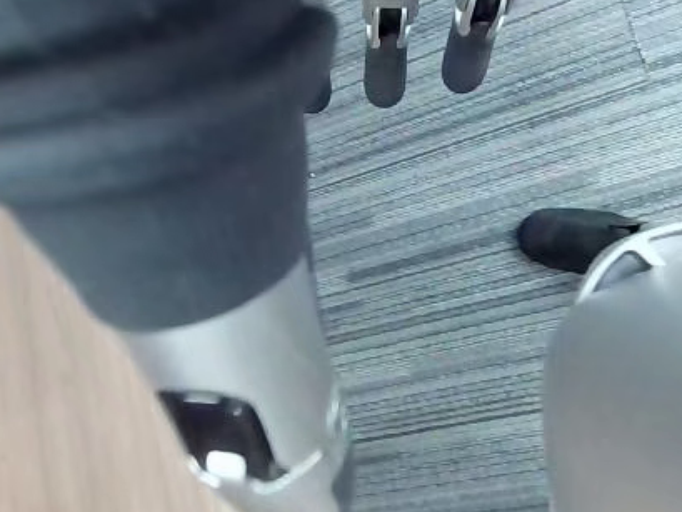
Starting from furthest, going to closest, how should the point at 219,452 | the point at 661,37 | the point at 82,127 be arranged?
the point at 661,37
the point at 219,452
the point at 82,127

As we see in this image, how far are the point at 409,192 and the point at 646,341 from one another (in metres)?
0.474

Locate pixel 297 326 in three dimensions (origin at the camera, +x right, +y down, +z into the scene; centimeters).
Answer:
(-0.6, 0.9, 6.6)

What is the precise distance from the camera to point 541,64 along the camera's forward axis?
22.24 inches

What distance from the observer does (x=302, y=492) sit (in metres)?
0.080

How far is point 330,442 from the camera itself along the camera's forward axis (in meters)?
0.079

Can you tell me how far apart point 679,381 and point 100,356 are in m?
0.664

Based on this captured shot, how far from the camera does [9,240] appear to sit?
27.26 inches

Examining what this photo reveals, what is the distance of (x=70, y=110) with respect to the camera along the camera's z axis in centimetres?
4.3

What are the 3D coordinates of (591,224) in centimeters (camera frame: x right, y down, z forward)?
(25.1, -3.3, 51.5)

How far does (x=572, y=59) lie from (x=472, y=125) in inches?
5.00

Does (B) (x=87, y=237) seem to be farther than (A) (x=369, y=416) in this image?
No

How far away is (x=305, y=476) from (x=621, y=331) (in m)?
0.121

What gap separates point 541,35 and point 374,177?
0.247 m

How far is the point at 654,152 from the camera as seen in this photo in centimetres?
53.6

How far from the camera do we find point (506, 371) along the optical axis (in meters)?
0.583

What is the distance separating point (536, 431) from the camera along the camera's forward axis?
574mm

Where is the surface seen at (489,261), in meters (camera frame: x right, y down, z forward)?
(0.169, 0.004, 0.585)

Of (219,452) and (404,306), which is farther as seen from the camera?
(404,306)

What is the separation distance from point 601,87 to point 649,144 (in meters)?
0.079

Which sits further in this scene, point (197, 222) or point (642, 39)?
point (642, 39)

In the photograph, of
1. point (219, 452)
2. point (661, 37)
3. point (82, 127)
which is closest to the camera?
point (82, 127)

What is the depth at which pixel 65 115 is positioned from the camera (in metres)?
0.044
